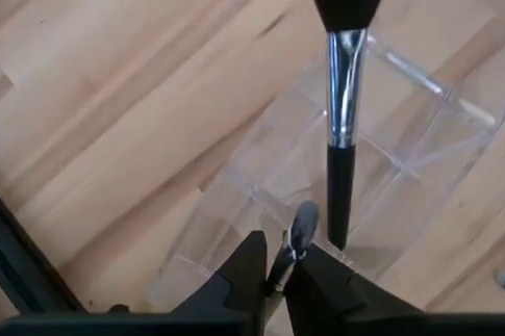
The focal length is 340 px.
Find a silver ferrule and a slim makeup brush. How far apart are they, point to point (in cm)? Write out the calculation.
Silver ferrule: at (345, 41), depth ≈ 9.1 cm
Slim makeup brush: at (345, 74), depth ≈ 9.6 cm
Difference in the image plane ≈ 0.8 cm
Depth difference = 9.6 − 9.1 = 0.5 cm
Distance = √(difference in the image plane² + depth difference²) = √(0.8² + 0.5²) = 0.9 cm
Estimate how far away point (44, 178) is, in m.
0.221
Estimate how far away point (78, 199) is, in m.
0.217
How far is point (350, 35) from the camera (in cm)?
9.0
